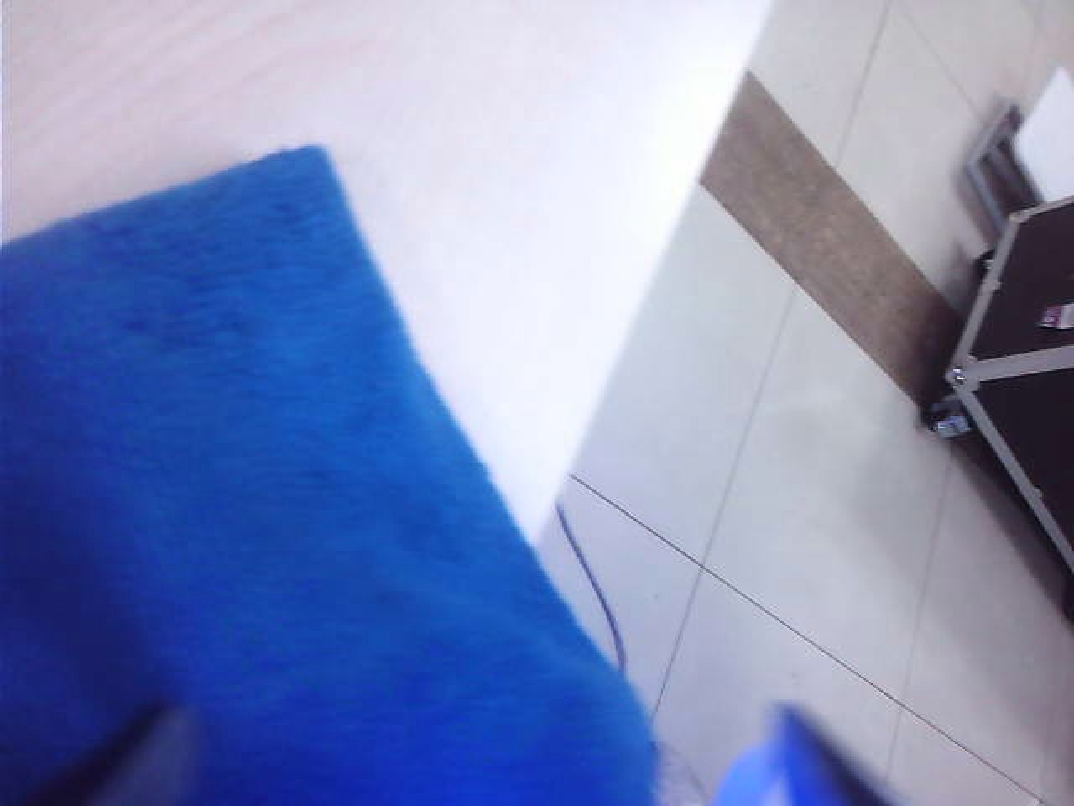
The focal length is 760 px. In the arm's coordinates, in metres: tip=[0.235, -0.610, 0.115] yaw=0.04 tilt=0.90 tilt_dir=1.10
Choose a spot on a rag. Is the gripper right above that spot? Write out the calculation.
Rag: pixel (254, 538)
Spot straight below the gripper: (333, 668)
Error right in the image ≈ -0.016 m
Error up in the image ≈ 0.024 m
Image right, in the arm's axes = (cos(yaw), sin(yaw)) = (cos(0.04), sin(0.04)) = (0.999, 0.040)
Image up, in the arm's axes = (-sin(yaw), cos(yaw)) = (-0.040, 0.999)
Move = error right × image right + error up × image up = -0.016 × (0.999, 0.040) + 0.024 × (-0.040, 0.999) = (-0.017, 0.023) m
Goal = tip + move = (0.235, -0.610) + (-0.017, 0.023) = (0.218, -0.587) m
Length of the move = √((-0.017)² + 0.023²) = 0.029 m
Lined up (within 0.02 m)? 0.029 ≥ 0.02, so no
